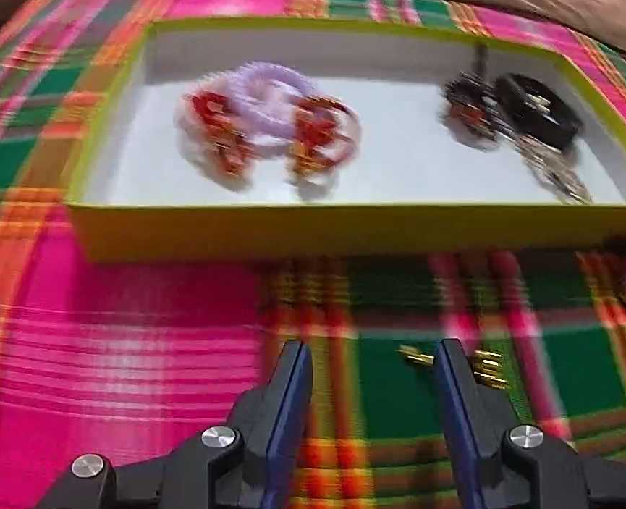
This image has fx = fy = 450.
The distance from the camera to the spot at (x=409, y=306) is 16.3cm.
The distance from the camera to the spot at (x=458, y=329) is 15.9cm.
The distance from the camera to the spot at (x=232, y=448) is 7.7cm.
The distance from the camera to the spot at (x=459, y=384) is 9.3cm.
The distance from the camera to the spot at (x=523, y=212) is 15.6cm.
